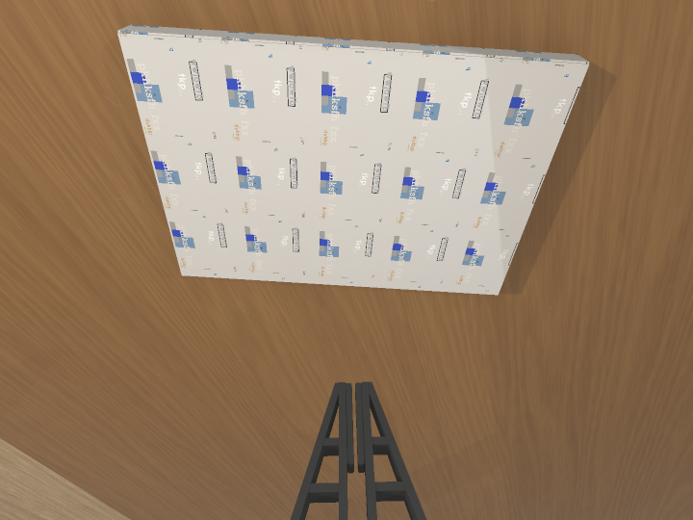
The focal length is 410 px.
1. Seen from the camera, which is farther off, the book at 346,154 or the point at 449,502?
The point at 449,502
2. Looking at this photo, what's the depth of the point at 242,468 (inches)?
About 22 inches
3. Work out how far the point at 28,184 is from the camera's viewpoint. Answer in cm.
About 29 centimetres
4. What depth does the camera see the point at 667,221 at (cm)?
About 29 centimetres
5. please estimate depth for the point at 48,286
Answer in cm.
About 35 centimetres
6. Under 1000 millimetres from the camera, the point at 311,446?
Yes
